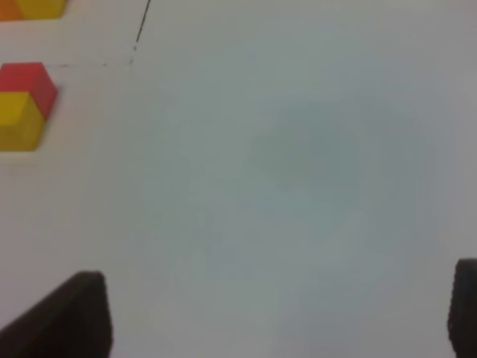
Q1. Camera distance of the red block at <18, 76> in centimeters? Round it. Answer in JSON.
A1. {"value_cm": 47}

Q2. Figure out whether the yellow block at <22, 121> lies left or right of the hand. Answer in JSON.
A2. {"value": "left"}

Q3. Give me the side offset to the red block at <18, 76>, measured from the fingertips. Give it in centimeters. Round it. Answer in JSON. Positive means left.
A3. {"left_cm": 23}

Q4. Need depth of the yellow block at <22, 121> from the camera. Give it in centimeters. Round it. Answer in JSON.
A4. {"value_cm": 45}

